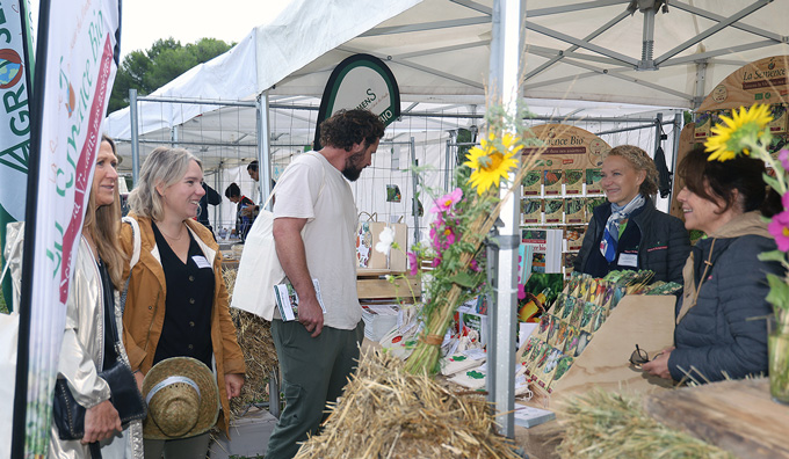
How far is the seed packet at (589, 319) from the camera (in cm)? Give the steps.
Endpoints: (593, 303), (587, 332)
Actual span: about 9.9 cm
Apparent span = sqrt((593 - 587)^2 + (332 - 303)^2) = 30 px
Focal length: about 590 px
Distance from the camera = focal length * actual span / apparent span = 590 * 9.9 / 30 = 194.7 cm
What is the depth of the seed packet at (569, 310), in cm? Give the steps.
Endpoints: (572, 296), (565, 319)
Actual span: about 8.4 cm
Apparent span = sqrt((572 - 565)^2 + (319 - 296)^2) = 24 px
Distance from the camera = focal length * actual span / apparent span = 590 * 8.4 / 24 = 206.5 cm
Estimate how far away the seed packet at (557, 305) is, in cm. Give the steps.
Endpoints: (564, 293), (553, 315)
Actual span: about 8.9 cm
Apparent span = sqrt((564 - 553)^2 + (315 - 293)^2) = 25 px
Distance from the camera = focal length * actual span / apparent span = 590 * 8.9 / 25 = 210.0 cm
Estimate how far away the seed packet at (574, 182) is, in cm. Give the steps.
Endpoints: (573, 169), (573, 194)
Actual span: about 28.3 cm
Apparent span = 194 - 169 = 25 px
Distance from the camera = focal length * actual span / apparent span = 590 * 28.3 / 25 = 667.9 cm
